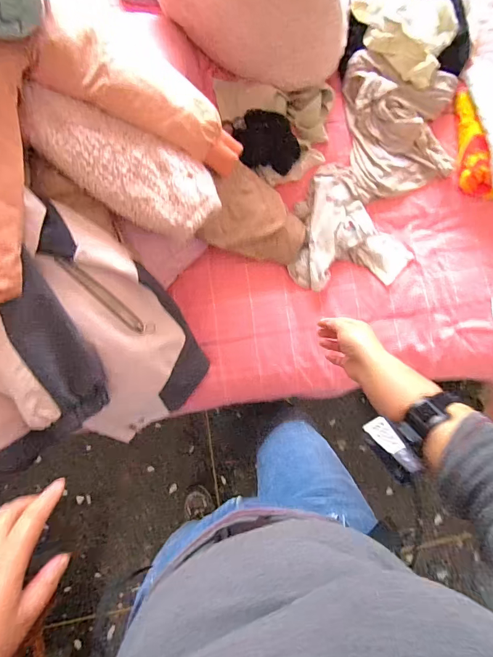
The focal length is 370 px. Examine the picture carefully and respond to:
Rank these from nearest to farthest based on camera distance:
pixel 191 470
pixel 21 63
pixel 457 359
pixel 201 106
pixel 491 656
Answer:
1. pixel 491 656
2. pixel 21 63
3. pixel 201 106
4. pixel 457 359
5. pixel 191 470

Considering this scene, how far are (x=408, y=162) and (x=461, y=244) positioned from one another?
0.195 metres

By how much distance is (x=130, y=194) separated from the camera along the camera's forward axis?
52.6cm

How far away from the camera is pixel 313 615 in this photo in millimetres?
189

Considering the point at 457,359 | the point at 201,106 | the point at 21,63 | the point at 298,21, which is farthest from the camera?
the point at 457,359

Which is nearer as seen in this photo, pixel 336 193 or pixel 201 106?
pixel 201 106

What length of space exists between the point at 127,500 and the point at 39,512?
931 mm

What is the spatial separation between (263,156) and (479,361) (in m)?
0.576

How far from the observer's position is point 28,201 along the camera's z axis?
1.595 ft

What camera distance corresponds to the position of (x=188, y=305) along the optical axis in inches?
27.36

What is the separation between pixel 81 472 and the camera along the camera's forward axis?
3.701ft

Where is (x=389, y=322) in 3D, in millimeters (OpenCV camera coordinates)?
(276, -12, 715)

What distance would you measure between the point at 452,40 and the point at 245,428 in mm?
1072

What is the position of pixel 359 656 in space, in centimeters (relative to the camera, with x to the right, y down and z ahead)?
(5.0, 14.6, 16.5)

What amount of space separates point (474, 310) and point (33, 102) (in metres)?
0.800

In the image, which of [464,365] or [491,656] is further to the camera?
[464,365]

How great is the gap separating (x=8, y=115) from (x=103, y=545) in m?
1.103

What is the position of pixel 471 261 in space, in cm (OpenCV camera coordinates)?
(45.5, -13.5, 74.1)

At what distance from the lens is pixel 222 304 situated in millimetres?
702

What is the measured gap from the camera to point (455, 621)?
0.171m

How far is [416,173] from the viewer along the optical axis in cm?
73.4

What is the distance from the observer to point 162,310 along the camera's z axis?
602 mm

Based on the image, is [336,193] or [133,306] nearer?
[133,306]
